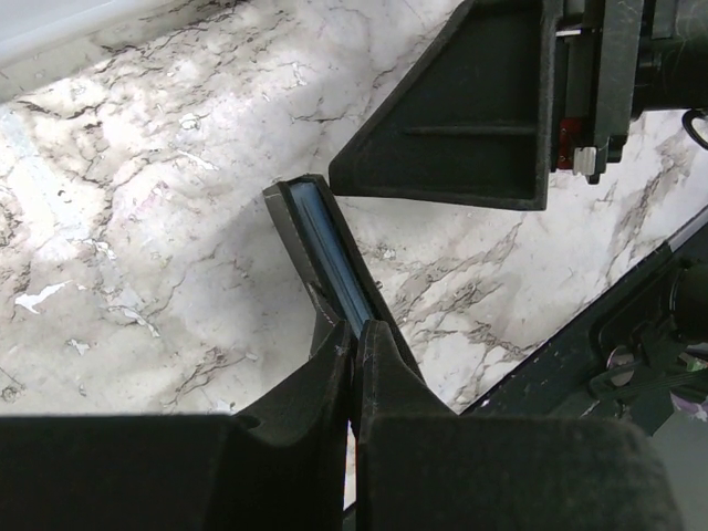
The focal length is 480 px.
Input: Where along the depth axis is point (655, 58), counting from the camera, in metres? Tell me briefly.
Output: Point (655, 58) has a depth from the camera of 0.142 m.
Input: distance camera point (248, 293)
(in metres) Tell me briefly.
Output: Along the camera's viewing axis, point (248, 293) is 0.237 m out.
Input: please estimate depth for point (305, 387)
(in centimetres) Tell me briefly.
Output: Looking through the camera, point (305, 387) is about 9.2 cm away.
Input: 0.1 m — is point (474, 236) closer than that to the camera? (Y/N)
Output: N
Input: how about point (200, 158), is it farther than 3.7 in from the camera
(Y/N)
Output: Y
